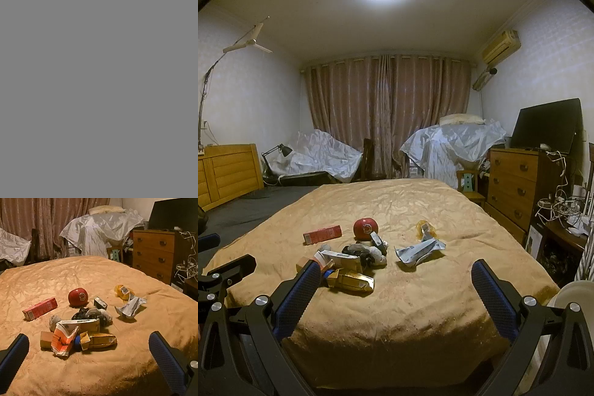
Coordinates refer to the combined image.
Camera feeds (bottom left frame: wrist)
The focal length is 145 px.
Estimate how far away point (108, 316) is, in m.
0.431
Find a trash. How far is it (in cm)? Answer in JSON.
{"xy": [79, 325], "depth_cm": 38.0}
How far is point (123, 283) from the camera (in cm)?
74.3
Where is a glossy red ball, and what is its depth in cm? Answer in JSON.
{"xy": [78, 297], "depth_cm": 52.6}
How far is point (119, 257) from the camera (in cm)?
220.6
